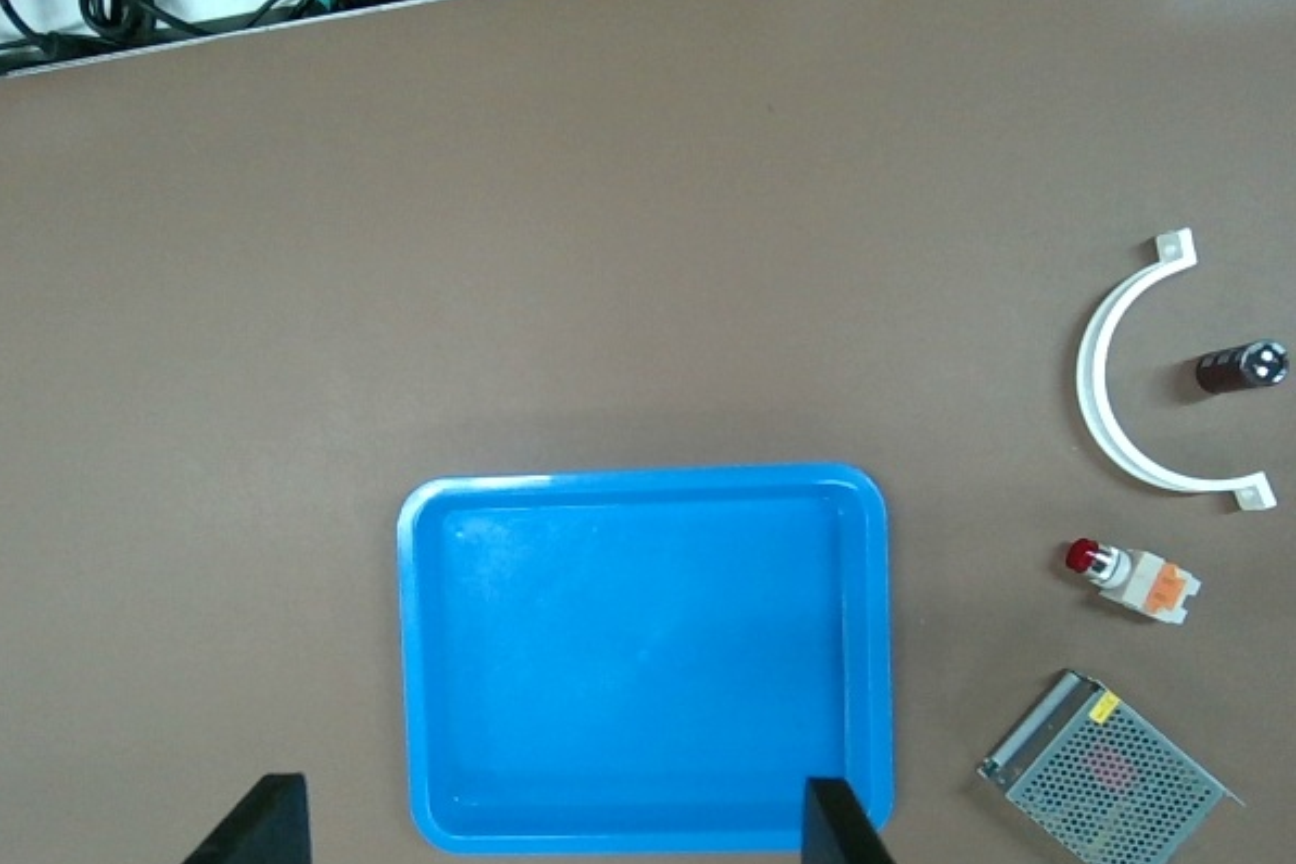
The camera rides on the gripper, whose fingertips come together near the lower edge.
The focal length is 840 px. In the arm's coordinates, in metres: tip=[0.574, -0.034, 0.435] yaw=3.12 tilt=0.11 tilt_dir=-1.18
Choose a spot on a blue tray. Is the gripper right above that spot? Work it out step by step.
Blue tray: pixel (641, 650)
Spot straight below the gripper: (622, 599)
Error right in the picture ≈ 0.013 m
Error up in the picture ≈ -0.037 m
Picture right, in the arm's axes = (cos(yaw), sin(yaw)) = (cos(3.12), sin(3.12)) = (-1.000, 0.022)
Picture up, in the arm's axes = (-sin(yaw), cos(yaw)) = (-0.022, -1.000)
Move = error right × picture right + error up × picture up = 0.013 × (-1.000, 0.022) + (-0.037) × (-0.022, -1.000) = (-0.012, 0.037) m
New position = tip + move = (0.574, -0.034) + (-0.012, 0.037) = (0.562, 0.003) m
Distance to move = √((-0.012)² + 0.037²) = 0.039 m
Lined up (within 0.02 m)? 0.039 ≥ 0.02, so no
